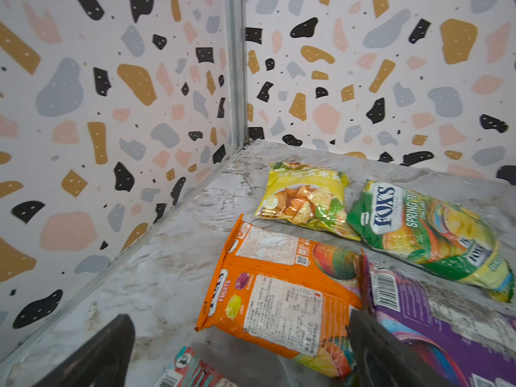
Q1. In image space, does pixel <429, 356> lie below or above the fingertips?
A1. below

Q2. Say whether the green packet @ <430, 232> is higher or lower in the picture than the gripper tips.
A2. higher

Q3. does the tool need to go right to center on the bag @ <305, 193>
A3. yep

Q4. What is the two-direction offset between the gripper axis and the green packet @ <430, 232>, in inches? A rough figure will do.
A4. right by 8 in, then down by 2 in

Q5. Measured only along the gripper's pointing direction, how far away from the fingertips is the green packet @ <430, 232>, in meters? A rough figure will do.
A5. 0.13 m

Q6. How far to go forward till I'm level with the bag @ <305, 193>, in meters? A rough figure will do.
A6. 0.19 m

